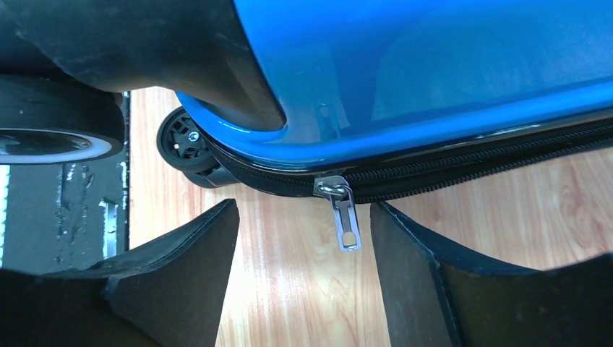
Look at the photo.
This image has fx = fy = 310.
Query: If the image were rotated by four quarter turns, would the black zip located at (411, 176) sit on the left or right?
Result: right
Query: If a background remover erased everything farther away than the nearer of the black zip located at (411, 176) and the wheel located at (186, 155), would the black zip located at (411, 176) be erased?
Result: no
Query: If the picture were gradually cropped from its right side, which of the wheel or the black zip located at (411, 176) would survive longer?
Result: the wheel
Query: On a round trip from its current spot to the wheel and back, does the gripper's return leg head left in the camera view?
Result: no
